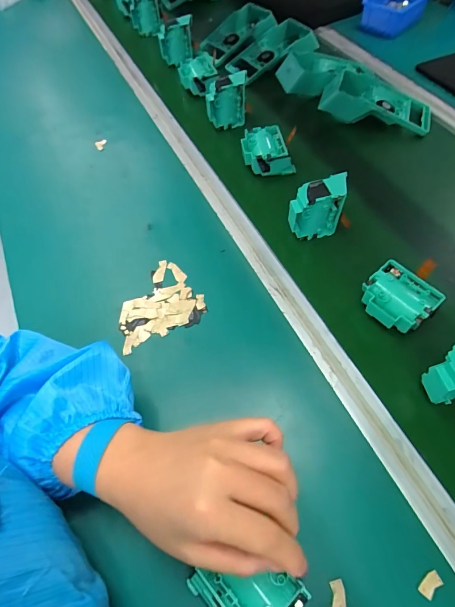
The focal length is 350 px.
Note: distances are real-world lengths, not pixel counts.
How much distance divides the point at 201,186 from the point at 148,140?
155 millimetres

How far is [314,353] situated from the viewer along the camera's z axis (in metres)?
0.404

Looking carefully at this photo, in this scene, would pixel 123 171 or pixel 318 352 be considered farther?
pixel 123 171

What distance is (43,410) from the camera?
0.276 meters

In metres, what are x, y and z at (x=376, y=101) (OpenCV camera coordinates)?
(0.266, -0.359, 0.631)

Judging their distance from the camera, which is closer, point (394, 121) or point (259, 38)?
point (394, 121)

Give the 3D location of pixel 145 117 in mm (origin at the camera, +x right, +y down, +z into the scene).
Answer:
(-151, -344, 655)

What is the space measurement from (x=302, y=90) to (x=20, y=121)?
20.83 inches

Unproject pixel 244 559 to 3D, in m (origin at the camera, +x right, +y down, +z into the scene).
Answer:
(0.010, 0.160, 0.221)

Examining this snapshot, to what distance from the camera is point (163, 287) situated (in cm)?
46.6

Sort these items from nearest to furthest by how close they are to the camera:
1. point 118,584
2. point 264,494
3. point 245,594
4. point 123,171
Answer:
1. point 264,494
2. point 245,594
3. point 118,584
4. point 123,171

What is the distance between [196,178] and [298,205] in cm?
19.8

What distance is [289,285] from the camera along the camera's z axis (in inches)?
17.96

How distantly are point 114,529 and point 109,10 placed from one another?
4.344 feet

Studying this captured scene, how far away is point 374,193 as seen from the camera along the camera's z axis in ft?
1.804

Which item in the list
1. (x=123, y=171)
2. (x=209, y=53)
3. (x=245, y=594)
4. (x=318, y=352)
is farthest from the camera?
(x=209, y=53)

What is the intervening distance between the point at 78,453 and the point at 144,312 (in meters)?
0.205

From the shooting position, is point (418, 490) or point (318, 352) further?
point (318, 352)

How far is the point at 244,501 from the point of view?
0.216 meters

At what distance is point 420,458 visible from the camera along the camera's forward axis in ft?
1.130

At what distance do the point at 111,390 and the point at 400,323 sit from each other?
308 mm

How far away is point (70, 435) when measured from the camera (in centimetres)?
27.1

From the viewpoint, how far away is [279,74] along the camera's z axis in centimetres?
68.5
